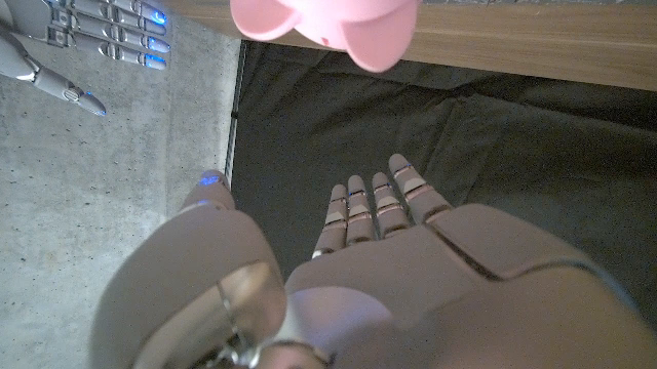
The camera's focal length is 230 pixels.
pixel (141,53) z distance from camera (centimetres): 32.3
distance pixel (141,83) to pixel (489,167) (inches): 40.0
